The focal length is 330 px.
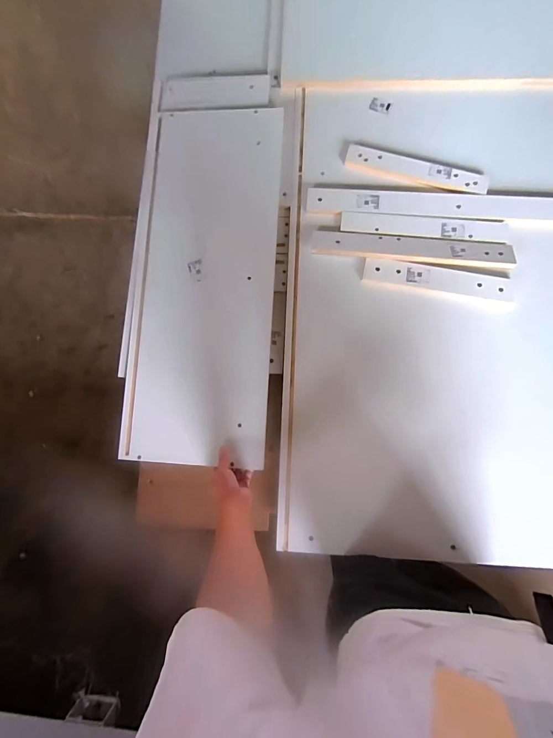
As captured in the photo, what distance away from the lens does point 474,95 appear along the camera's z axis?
813 millimetres

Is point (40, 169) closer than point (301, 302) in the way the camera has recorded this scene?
No

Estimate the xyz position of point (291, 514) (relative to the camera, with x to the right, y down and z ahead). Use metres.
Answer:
(0.035, 0.339, 0.769)

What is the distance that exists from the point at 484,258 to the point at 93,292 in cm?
143.2

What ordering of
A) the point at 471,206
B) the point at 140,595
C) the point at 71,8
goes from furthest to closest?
the point at 71,8 > the point at 140,595 > the point at 471,206

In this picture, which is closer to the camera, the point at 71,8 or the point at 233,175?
the point at 233,175

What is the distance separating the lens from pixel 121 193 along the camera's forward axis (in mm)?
1599

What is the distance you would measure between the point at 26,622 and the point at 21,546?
11.66 inches

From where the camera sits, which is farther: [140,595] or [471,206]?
[140,595]

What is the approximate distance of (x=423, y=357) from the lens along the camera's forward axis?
32.85 inches

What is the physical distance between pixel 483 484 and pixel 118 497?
1.42m

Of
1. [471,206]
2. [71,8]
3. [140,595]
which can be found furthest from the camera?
[71,8]

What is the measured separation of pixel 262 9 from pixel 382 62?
1.577ft

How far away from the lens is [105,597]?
4.461ft

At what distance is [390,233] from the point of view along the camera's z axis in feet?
2.64

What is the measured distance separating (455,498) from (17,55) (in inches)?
98.70

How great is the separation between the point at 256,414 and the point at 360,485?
0.31m

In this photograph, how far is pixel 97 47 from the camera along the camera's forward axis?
59.13 inches

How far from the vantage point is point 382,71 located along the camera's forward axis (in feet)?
3.73

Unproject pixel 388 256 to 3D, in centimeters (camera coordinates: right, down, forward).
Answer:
(26.8, -26.8, 79.1)

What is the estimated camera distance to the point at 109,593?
4.445 feet

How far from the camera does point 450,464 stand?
817 millimetres

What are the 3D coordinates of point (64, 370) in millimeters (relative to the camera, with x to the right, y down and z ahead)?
(-963, 9, 1500)
